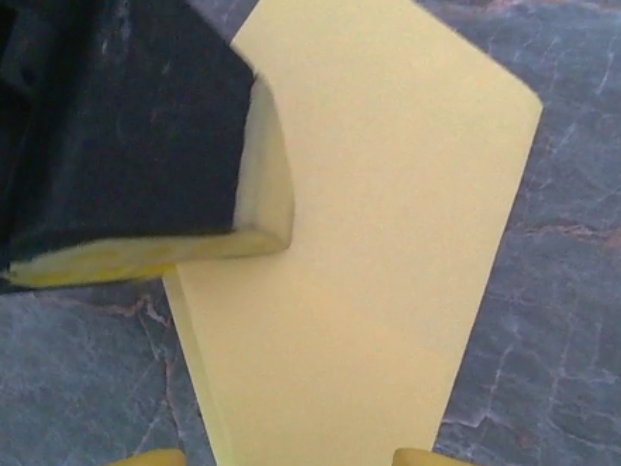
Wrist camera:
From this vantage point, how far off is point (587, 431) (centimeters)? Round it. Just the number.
14
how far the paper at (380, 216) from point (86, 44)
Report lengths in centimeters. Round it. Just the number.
9
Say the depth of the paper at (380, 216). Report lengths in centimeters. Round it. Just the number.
16
